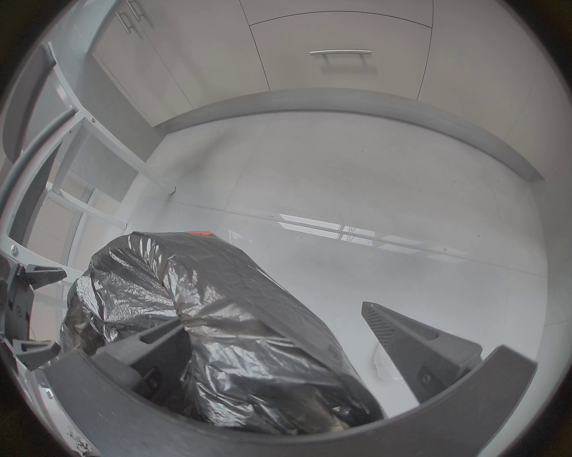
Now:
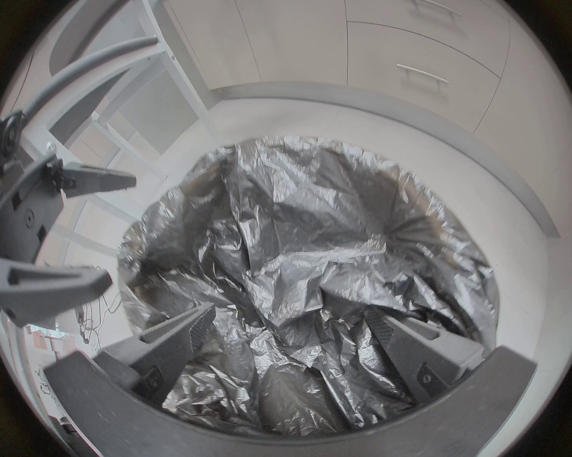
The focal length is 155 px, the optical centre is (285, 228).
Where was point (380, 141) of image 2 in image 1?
[316, 138]
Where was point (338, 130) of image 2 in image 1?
[271, 139]
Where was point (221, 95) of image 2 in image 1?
[165, 129]
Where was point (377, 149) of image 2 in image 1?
[312, 148]
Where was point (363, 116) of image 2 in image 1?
[297, 116]
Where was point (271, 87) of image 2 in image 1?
[206, 111]
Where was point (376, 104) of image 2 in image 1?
[308, 100]
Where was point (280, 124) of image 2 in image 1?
[217, 148]
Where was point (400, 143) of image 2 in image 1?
[339, 134]
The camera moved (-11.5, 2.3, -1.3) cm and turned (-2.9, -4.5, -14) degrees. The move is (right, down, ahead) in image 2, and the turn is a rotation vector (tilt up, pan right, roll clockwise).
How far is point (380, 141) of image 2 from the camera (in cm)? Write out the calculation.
In image 1: (316, 138)
Lens distortion: too large to triangulate
Depth by eye ≈ 40.9 cm
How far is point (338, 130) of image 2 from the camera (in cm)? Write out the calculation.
In image 1: (271, 139)
Lens distortion: too large to triangulate
Depth by eye ≈ 45.9 cm
